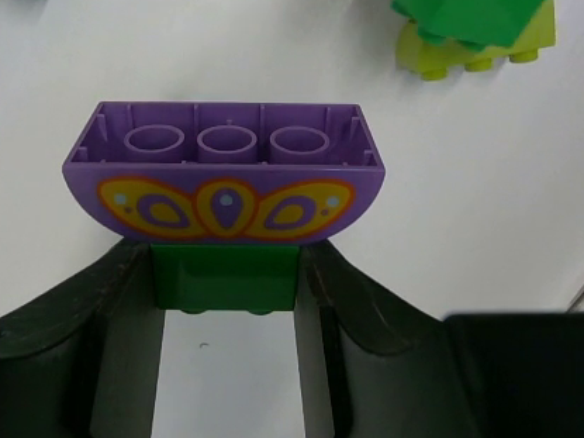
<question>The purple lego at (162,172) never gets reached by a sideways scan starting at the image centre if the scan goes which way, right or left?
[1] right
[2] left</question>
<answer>[1] right</answer>
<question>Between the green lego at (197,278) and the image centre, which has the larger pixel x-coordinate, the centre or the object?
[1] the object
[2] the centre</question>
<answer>[2] the centre</answer>
